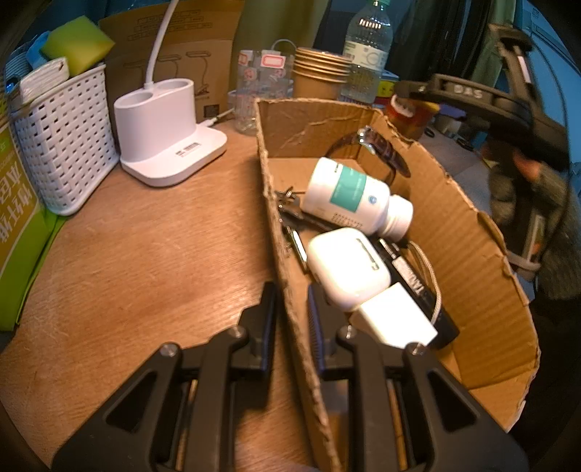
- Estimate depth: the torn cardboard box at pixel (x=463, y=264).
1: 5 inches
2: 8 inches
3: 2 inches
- 1: 5 inches
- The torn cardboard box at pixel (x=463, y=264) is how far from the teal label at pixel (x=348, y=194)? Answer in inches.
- 4 inches
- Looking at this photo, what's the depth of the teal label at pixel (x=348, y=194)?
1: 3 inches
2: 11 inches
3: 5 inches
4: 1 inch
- 3: 5 inches
